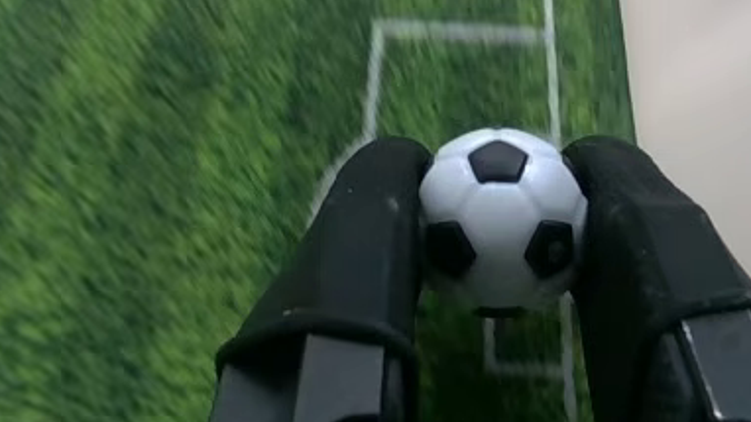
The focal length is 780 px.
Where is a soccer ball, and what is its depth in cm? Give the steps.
Location: (498, 220)
Edge pixels: (495, 129), (515, 310)
Span in the image = sqrt((515 - 495)^2 + (310 - 129)^2) = 182 px
Real span: about 2.1 cm
Depth = focal length * real span / span in the image = 780 * 2.1 / 182 = 9.0 cm
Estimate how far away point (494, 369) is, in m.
0.104
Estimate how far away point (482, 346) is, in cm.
10.5
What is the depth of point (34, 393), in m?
0.106
